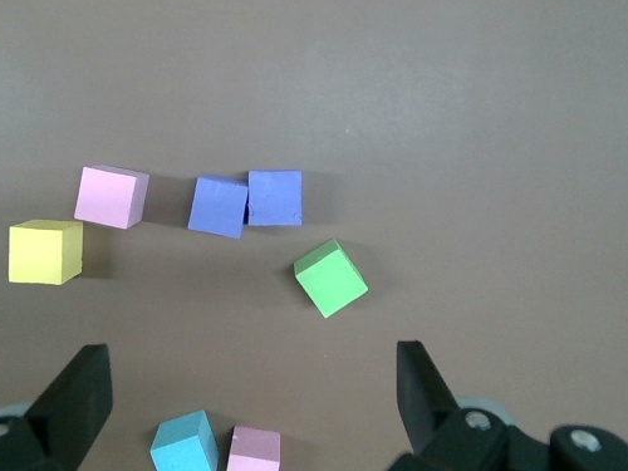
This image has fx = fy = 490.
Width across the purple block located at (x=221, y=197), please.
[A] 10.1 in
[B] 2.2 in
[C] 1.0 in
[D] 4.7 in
[B]
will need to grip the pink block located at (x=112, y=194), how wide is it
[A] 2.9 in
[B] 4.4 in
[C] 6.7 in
[A]
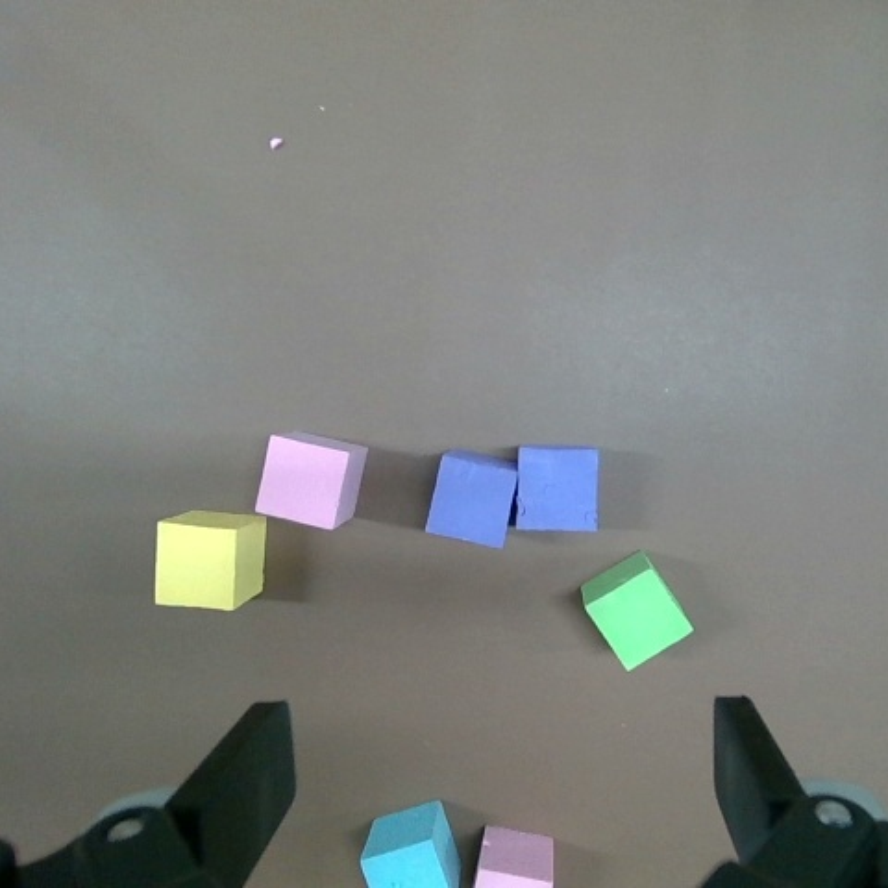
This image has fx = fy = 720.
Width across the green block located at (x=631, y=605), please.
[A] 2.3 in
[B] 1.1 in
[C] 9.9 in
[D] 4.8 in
[A]
